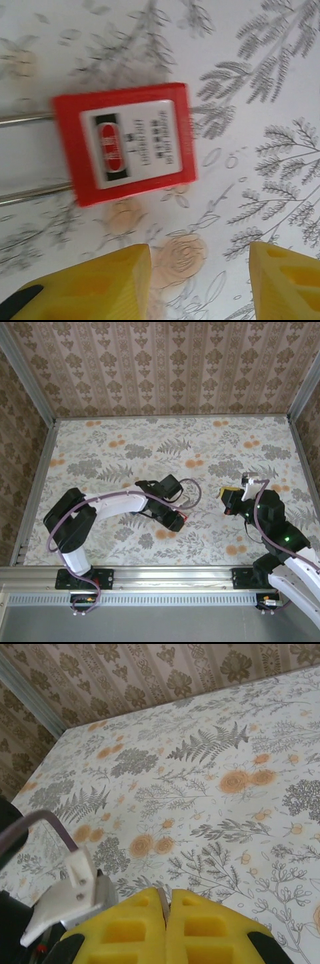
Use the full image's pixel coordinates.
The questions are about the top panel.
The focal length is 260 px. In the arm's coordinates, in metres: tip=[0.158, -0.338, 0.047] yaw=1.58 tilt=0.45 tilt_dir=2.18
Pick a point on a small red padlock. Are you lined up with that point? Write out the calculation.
Small red padlock: pixel (124, 150)
Going straight down, the gripper lands at: (171, 219)
Offset right in the picture: about -0.022 m
Offset up in the picture: about 0.038 m
Picture right, in the arm's axes = (cos(yaw), sin(yaw)) = (cos(1.58), sin(1.58)) = (-0.009, 1.000)
Picture up, in the arm's axes = (-sin(yaw), cos(yaw)) = (-1.000, -0.009)
Move = offset right * picture right + offset up * picture up = -0.022 * (-0.009, 1.000) + 0.038 * (-1.000, -0.009) = (-0.038, -0.022) m
Target = tip + move = (0.158, -0.338) + (-0.038, -0.022) = (0.120, -0.360) m
Distance to move = sqrt((-0.038)^2 + (-0.022)^2) = 0.044 m
Lined up (within 0.02 m)? 0.044 >= 0.02, so no
